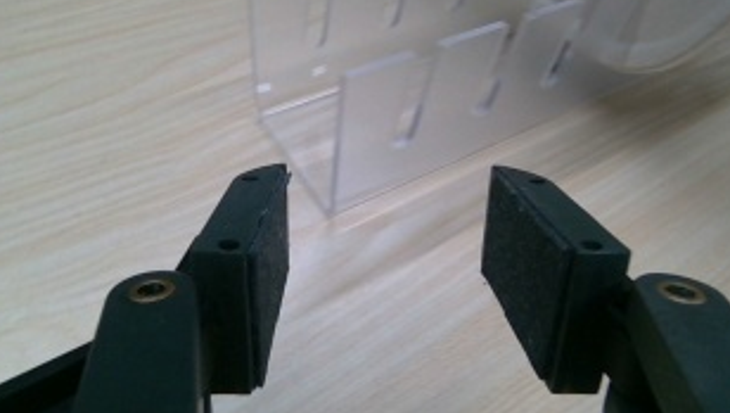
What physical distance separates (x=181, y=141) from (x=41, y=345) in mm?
96

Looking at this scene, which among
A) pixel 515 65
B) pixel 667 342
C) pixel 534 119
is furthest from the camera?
pixel 534 119

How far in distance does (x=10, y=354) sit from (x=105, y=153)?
0.286 feet

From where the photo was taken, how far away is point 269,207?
94 mm

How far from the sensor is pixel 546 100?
0.23 metres

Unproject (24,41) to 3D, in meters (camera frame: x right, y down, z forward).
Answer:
(-0.168, -0.081, 0.249)

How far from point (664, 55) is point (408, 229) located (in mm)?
120

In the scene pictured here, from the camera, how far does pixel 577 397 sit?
16.7 cm

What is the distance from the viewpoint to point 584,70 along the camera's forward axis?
23.2 centimetres

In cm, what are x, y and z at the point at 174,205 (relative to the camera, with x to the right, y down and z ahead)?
(-7.4, 0.0, 19.8)

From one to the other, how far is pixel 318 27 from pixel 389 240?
9.8 cm

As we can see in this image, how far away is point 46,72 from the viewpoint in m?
0.24

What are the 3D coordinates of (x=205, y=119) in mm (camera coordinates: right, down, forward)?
(-71, -39, 228)

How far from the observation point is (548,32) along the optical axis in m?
0.19

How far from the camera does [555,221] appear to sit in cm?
8.8

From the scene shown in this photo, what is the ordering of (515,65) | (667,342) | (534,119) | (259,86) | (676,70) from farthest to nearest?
(676,70) → (534,119) → (259,86) → (515,65) → (667,342)

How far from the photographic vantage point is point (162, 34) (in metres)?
0.26

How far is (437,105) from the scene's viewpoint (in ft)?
0.61

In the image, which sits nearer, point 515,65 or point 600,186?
point 515,65

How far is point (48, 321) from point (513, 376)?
15.3 cm

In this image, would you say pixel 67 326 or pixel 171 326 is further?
pixel 67 326

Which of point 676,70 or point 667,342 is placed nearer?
point 667,342

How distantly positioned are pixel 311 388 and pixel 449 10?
0.19 meters
